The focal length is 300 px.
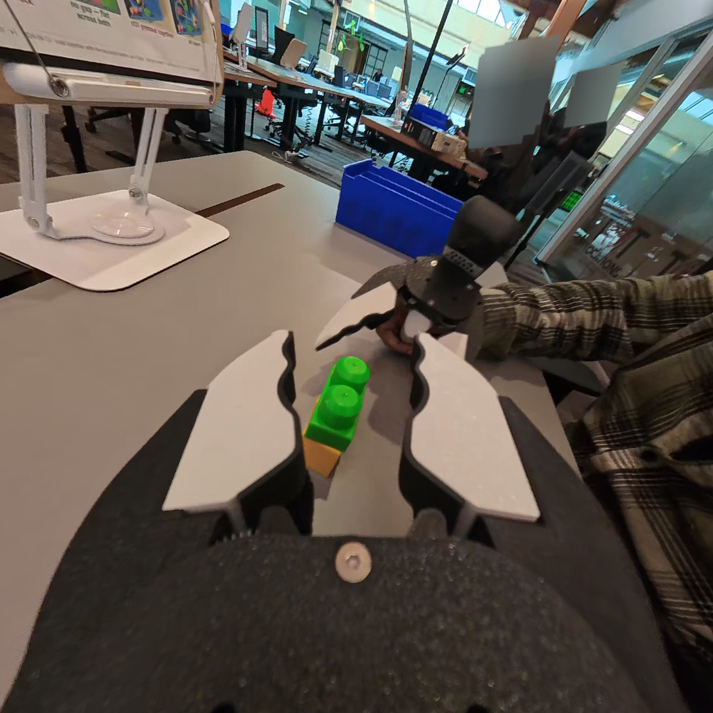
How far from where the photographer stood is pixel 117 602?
1.86 inches

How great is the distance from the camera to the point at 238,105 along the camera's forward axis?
2.748m

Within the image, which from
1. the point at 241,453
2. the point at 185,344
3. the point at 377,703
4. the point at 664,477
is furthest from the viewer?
the point at 664,477

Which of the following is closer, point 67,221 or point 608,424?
point 67,221

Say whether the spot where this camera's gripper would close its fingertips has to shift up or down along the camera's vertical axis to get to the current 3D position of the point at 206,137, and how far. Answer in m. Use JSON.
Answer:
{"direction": "up", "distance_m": 2.274}

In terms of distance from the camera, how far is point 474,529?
0.063m

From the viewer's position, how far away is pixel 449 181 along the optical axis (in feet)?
6.000

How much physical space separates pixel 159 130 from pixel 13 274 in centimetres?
23.0

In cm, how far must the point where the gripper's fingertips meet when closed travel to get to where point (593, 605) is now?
11.4

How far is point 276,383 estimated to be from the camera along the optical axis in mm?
94

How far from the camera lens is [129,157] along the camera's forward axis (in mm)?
2196

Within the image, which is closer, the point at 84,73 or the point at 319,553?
the point at 319,553

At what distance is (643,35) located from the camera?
3.617 m

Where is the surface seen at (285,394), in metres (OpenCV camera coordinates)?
(-0.022, 0.012, 0.094)

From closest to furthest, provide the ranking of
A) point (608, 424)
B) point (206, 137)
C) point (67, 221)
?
point (67, 221) → point (608, 424) → point (206, 137)

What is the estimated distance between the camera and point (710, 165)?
2597mm

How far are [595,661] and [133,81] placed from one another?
1.440 feet

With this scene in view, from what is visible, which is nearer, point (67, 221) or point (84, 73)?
point (84, 73)

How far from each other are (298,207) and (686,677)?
85.1cm

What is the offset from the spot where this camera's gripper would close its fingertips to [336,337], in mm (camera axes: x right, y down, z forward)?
(-17, -7, 122)

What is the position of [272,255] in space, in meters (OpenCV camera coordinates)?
(-0.127, -0.152, 0.452)

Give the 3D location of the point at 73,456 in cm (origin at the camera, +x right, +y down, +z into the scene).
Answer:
(-18.1, 6.4, 19.1)

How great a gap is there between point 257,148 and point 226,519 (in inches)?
173.06

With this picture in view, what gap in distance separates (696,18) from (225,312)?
5376mm

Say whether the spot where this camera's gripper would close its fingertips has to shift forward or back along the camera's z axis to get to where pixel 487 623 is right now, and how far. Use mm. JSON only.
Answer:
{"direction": "back", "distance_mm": 100}

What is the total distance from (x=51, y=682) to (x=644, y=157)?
16.147 feet

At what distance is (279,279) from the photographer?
412 mm
